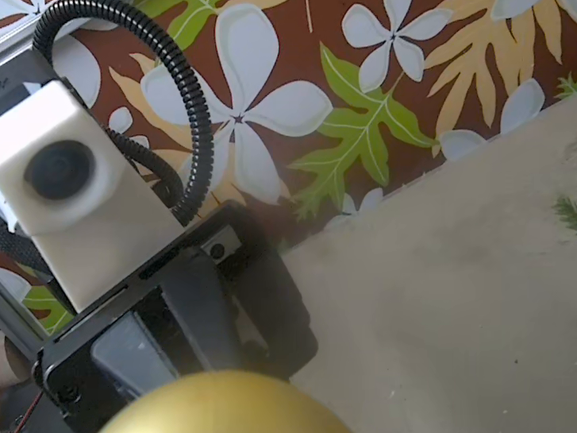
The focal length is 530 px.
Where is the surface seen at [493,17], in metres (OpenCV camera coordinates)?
(0.273, -0.252, 0.787)

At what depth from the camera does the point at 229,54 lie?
691mm

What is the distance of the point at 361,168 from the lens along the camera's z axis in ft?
2.739

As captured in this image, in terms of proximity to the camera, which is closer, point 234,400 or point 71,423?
point 234,400

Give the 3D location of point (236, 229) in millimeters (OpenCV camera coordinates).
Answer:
(-22, 5, 215)

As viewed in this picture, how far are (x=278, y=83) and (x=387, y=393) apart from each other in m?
0.395

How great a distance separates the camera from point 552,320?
0.556 m

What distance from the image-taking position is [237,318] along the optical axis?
0.596ft

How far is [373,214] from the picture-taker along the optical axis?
0.784 metres

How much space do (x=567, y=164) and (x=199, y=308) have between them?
0.657 meters

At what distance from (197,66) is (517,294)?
447 millimetres

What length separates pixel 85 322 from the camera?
187 mm

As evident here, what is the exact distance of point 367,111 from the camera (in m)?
0.794

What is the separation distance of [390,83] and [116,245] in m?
0.651

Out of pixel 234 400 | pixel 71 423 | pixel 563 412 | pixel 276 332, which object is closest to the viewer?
pixel 234 400

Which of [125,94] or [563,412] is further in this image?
[125,94]

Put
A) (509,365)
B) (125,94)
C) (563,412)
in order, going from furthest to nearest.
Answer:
(125,94), (509,365), (563,412)

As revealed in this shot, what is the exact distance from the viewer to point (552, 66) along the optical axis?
2.799ft

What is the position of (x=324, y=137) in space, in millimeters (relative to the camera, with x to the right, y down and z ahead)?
(46, -105, 789)

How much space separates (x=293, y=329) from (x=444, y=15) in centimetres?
64.8

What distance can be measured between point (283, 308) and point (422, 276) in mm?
470

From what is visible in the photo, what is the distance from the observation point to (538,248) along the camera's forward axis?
62.8 centimetres
